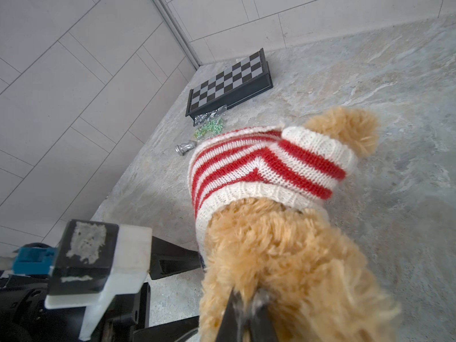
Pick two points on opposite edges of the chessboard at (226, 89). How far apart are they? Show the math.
True span ≈ 25.1 cm
Edge pixels: (185, 113), (268, 67)
Span in the image = √((268 - 185)² + (113 - 67)²) = 95 px
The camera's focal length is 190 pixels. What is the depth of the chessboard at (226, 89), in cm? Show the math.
Depth = focal length × true span / span in the image = 190 × 25.1 / 95 = 50.2 cm
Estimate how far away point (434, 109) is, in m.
0.287
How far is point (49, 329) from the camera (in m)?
0.141
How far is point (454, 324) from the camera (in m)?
0.185
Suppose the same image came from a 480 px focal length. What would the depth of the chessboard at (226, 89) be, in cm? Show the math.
Depth = focal length × true span / span in the image = 480 × 25.1 / 95 = 126.8 cm
